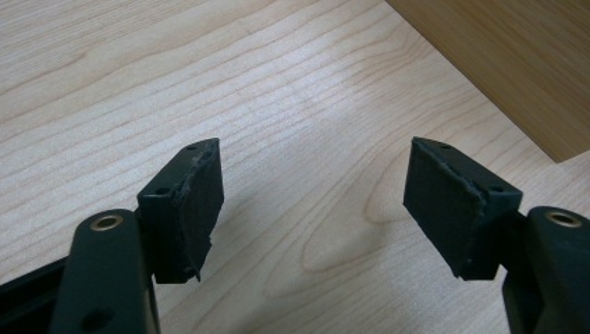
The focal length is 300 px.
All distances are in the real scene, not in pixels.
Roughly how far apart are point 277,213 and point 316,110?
47mm

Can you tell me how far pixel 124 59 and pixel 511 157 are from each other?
17.2cm

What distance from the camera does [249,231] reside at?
109mm

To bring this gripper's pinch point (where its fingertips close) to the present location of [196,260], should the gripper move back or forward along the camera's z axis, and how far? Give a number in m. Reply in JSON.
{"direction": "back", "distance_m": 0.031}

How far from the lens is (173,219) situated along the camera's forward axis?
0.067m

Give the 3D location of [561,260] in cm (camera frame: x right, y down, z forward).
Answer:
(4.6, 1.6, 5.2)

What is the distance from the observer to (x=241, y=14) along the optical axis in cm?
14.7

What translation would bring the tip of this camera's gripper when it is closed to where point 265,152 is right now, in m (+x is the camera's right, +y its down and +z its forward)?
(-0.017, -0.001, 0.013)

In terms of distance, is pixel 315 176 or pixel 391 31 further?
pixel 391 31

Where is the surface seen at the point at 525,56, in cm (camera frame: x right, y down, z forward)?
(8.7, -4.2, 11.3)

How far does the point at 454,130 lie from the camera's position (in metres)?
0.129

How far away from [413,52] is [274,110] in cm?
7.4

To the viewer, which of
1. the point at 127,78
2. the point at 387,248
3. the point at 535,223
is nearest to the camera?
the point at 535,223

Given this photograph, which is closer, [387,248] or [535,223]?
[535,223]

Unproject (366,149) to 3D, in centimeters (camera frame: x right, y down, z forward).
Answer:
(2.9, -0.7, 12.3)

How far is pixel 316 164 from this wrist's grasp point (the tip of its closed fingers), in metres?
0.013

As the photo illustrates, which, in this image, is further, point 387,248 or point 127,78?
point 127,78

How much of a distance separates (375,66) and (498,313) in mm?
109

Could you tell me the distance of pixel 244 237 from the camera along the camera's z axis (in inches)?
4.23

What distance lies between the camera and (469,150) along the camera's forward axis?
0.411 ft

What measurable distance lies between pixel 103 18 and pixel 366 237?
15.5cm

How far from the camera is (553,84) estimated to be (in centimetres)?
11.0

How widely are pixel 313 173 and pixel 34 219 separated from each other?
0.102m

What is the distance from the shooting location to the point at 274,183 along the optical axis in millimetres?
116

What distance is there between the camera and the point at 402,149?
12.4cm

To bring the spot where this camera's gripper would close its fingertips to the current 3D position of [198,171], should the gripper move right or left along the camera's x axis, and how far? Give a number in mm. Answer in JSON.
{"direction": "left", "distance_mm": 30}

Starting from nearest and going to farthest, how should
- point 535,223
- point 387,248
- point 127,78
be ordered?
point 535,223 < point 387,248 < point 127,78
